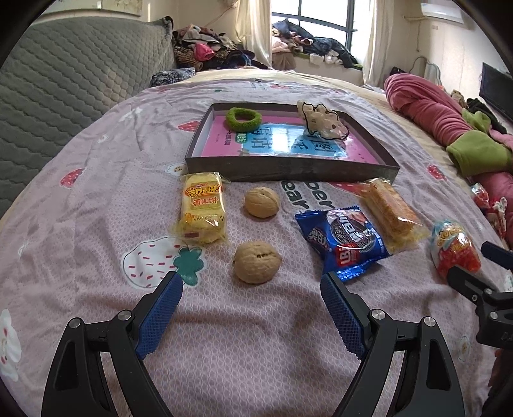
Suppose someone rolled the yellow snack pack near (x=202, y=225) directly at the blue cookie packet near (x=344, y=238). Would it head toward the left or right of the photo? -> right
To touch the blue cookie packet near (x=344, y=238) and then the yellow snack pack near (x=202, y=225), should the gripper travel to the right or left? -> left
